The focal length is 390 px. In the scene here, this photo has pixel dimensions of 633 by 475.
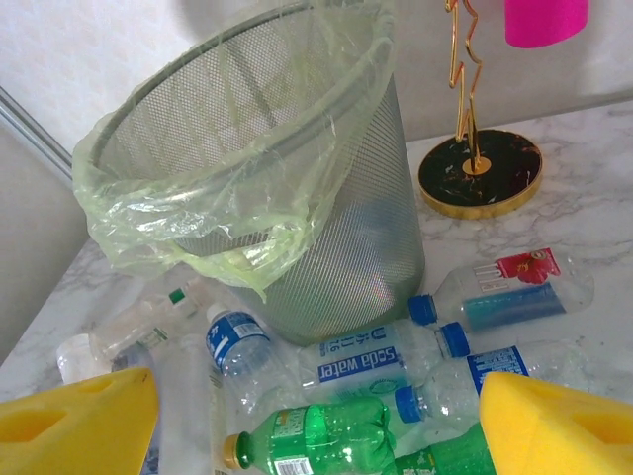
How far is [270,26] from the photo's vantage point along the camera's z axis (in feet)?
1.279

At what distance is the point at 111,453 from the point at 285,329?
0.332 metres

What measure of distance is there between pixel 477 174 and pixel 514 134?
88mm

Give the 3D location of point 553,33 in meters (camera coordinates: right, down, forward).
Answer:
(0.255, -0.224, 0.415)

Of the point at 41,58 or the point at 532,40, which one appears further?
the point at 41,58

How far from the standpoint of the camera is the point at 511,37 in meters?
0.442

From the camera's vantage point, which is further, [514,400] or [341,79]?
[341,79]

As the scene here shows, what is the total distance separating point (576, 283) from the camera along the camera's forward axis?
1.133 ft

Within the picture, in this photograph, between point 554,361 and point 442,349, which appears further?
point 442,349

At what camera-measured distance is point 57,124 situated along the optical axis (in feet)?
2.552

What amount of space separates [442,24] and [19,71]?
0.725 meters

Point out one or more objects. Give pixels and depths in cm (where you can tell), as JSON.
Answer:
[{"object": "soda water bottle", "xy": [380, 360]}, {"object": "green bottle", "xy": [316, 440], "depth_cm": 32.8}]

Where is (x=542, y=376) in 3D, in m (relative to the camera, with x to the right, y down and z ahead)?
(0.176, 0.106, 0.301)

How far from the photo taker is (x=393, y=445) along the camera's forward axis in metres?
0.333

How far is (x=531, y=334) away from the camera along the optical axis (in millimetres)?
374

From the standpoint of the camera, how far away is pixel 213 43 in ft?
1.309

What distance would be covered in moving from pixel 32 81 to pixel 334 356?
0.751 metres

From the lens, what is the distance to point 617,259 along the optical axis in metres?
0.390
